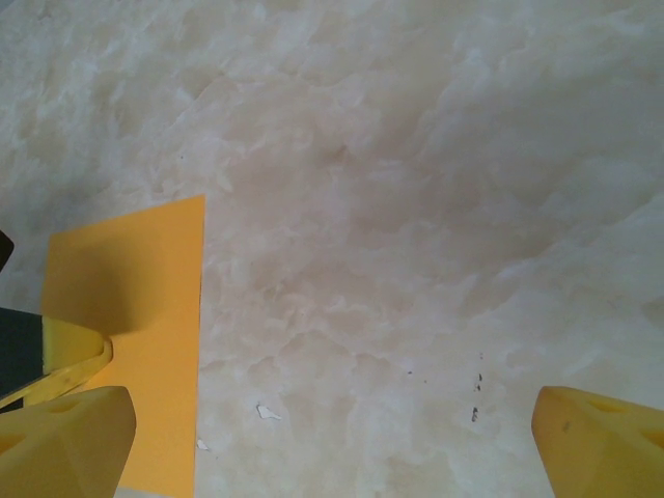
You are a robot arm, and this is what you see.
Prompt: How far are the pincers' tips from the thin bright orange paper sheet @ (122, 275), in m?
Response: 0.272 meters

